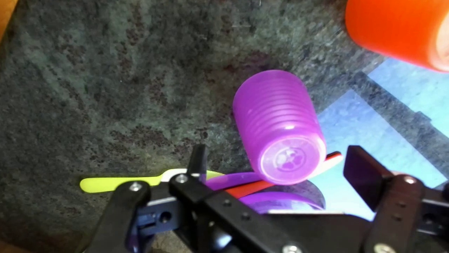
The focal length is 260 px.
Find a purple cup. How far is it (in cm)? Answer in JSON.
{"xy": [275, 114], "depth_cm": 18.9}
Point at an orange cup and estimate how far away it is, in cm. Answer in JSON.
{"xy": [398, 27], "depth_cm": 16.2}
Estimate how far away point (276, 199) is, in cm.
30.9
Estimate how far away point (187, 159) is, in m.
0.293
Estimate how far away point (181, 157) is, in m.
0.291
